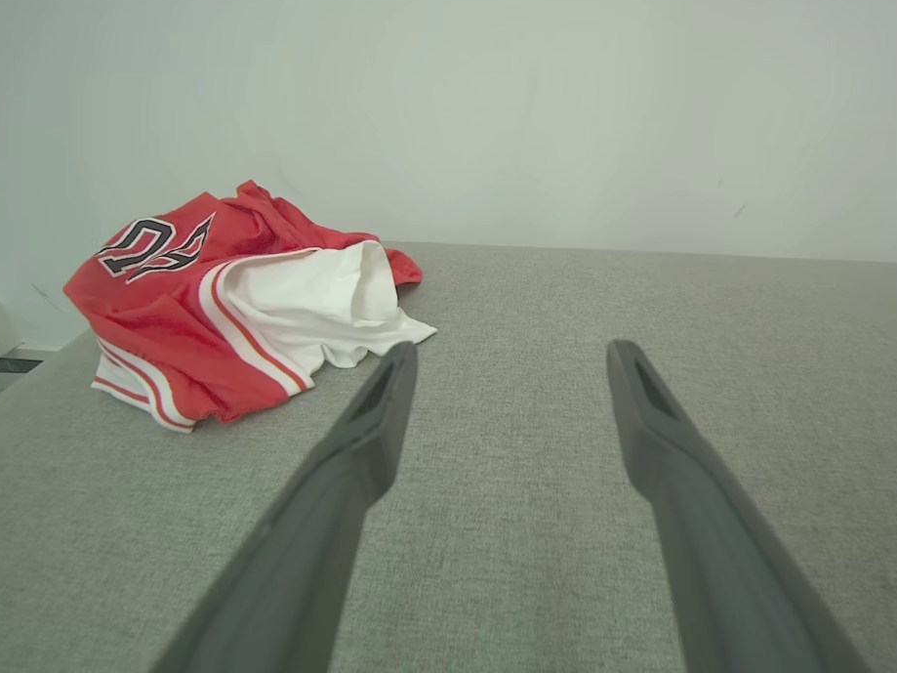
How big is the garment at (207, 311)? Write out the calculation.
Physical span ≈ 15.8 cm
Opposite edges: (102, 353), (379, 244)
Span in pixels = √((379 - 102)² + (353 - 244)²) = 298 px
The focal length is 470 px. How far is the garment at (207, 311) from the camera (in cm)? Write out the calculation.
Depth = focal length · physical span / span in pixels = 470 · 15.8 / 298 = 24.9 cm
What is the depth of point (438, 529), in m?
0.200
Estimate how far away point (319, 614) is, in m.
0.064
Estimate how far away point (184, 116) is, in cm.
57.8
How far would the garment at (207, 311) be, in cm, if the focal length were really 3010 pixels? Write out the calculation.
Depth = focal length · physical span / span in pixels = 3010 · 15.8 / 298 = 159.6 cm
